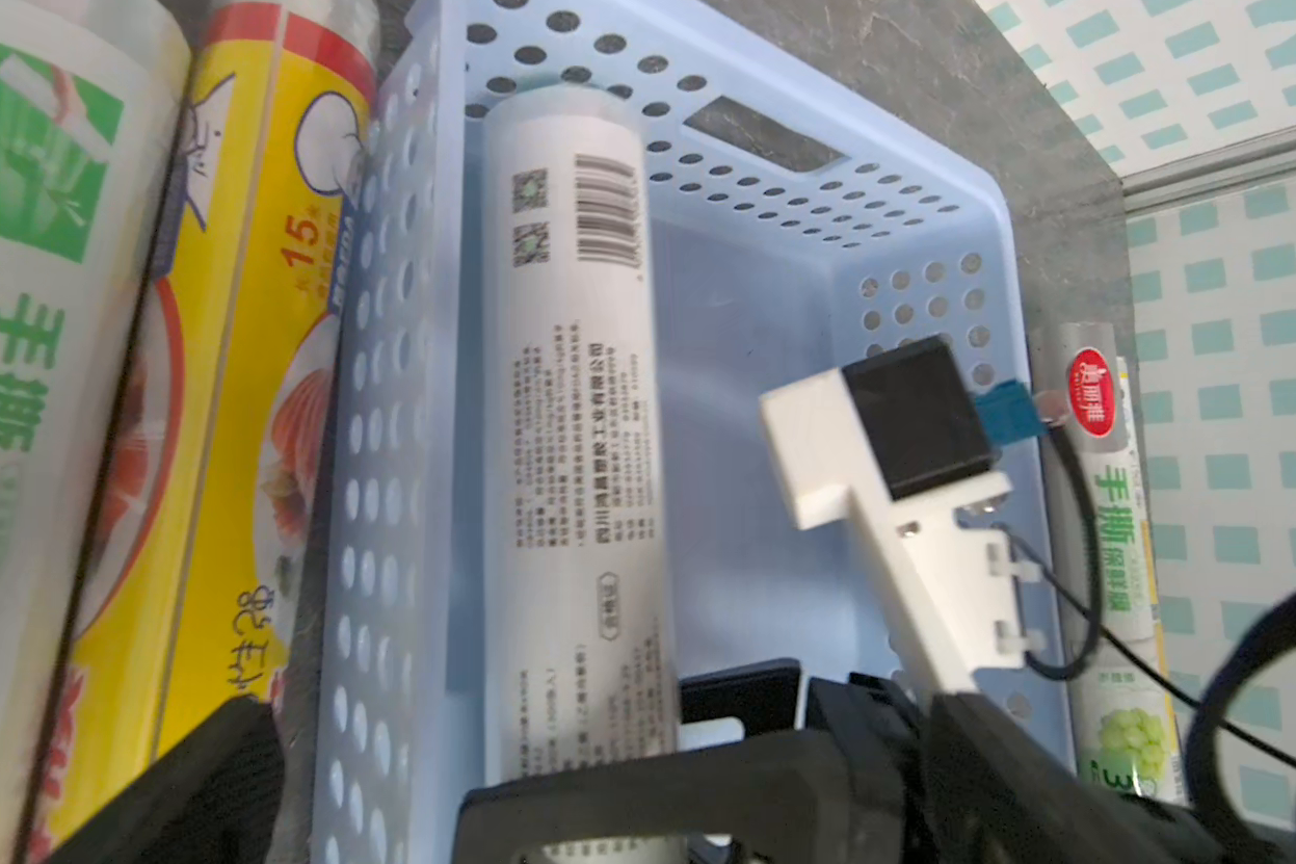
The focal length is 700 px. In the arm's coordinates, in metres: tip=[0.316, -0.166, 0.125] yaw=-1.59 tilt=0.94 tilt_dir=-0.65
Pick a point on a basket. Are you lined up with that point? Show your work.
Basket: at (856, 254)
Going straight down, the gripper lands at: (415, 678)
Gap right in the picture ≈ 0.222 m
Gap up in the picture ≈ 0.142 m
Picture right, in the arm's axes = (cos(yaw), sin(yaw)) = (cos(-1.59), sin(-1.59)) = (-0.019, -1.000)
Picture up, in the arm's axes = (-sin(yaw), cos(yaw)) = (1.000, -0.019)
Move = gap right * picture right + gap up * picture up = 0.222 * (-0.019, -1.000) + 0.142 * (1.000, -0.019) = (0.138, -0.225) m
Target = tip + move = (0.316, -0.166) + (0.138, -0.225) = (0.454, -0.391) m
Distance to move = sqrt(0.138^2 + (-0.225)^2) = 0.264 m
Lined up (within 0.02 m)? 0.264 >= 0.02, so no
